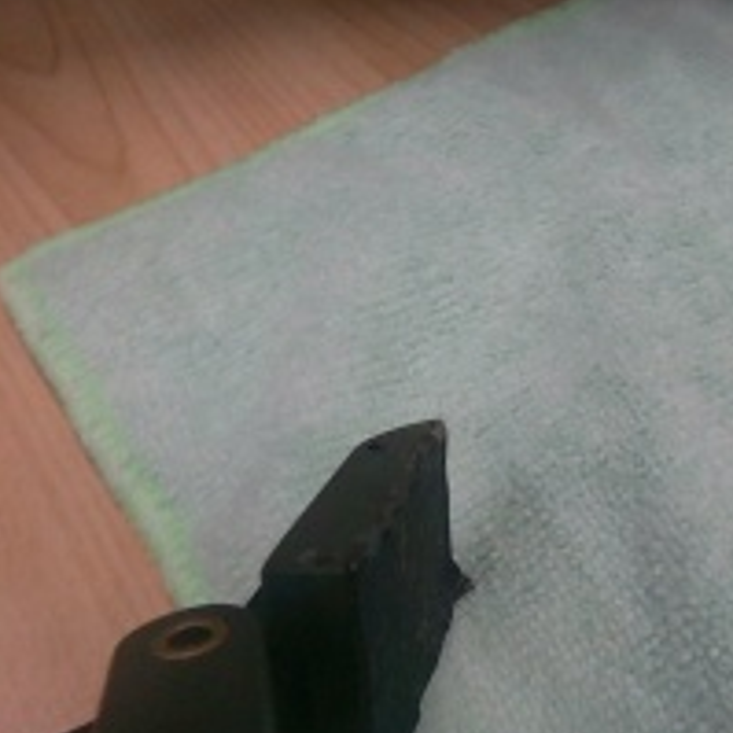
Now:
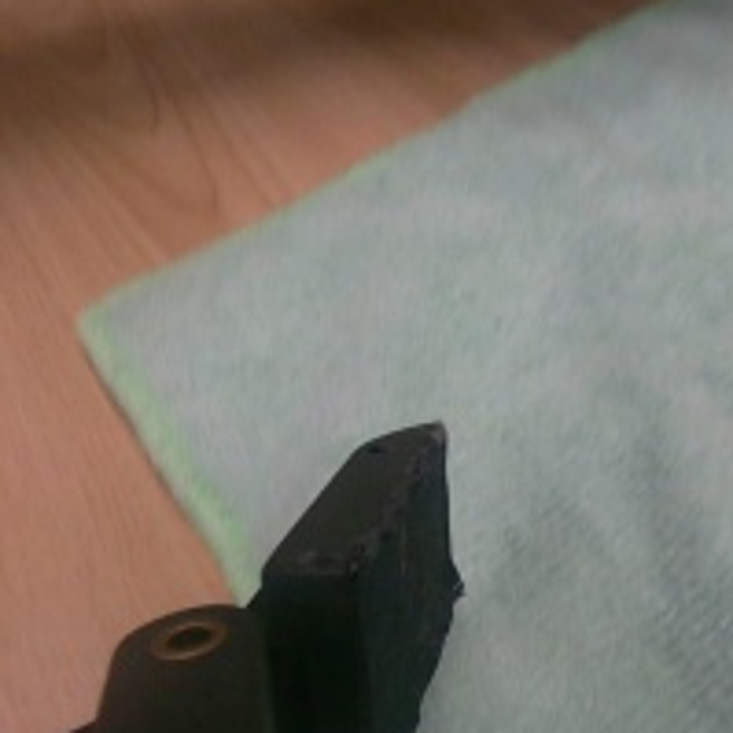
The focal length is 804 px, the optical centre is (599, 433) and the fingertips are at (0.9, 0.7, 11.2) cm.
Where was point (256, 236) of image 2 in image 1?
[208, 190]
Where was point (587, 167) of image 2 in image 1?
[578, 135]
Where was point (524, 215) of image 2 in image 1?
[508, 186]
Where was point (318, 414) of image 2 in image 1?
[274, 399]
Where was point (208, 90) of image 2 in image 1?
[116, 28]
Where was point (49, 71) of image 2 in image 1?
out of view
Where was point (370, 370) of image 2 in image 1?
[334, 352]
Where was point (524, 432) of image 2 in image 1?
[502, 429]
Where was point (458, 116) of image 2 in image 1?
[438, 66]
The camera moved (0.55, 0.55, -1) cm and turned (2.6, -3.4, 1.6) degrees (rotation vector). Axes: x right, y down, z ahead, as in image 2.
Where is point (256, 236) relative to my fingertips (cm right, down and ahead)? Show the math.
Match in image 1: (208, 190)
Lens distortion: small
Corrected for the turn = (208, 190) rotated by (-2.6, 3.4, -1.6) degrees = (264, 245)
Disparity in y = 245 - 236 = 9 px, too small to triangulate
Depth ≈ 16.5 cm
Right of the camera = (x - centre x) × depth / focal length = (256 - 599) × 16.5 / 804 = -7.0 cm
Down from the camera = (y - centre y) × depth / focal length = (236 - 433) × 16.5 / 804 = -4.0 cm
Offset = (right, down, depth) - fingertips = (-7.0, -4.0, 16.5) - (0.9, 0.7, 11.2) = (-7.9, -4.7, 5.3) cm
Between the fingers? no
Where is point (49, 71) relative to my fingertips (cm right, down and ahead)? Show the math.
Match in image 1: out of view, so can't triangulate
Depth ≈ 20.9 cm
Right of the camera ≈ -14.5 cm
Down from the camera ≈ -9.5 cm
Offset = (right, down, depth) - fingertips = (-14.5, -9.5, 20.9) - (0.9, 0.7, 11.2) = (-15.4, -10.2, 9.7) cm
Between the fingers? no
